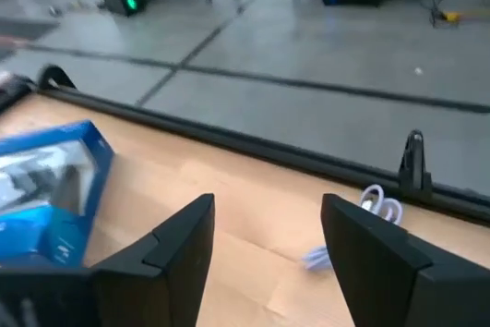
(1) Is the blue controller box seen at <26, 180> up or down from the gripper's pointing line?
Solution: down
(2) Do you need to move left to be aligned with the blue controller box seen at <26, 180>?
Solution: Yes.
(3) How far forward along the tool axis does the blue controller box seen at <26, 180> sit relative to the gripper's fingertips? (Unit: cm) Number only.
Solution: 22
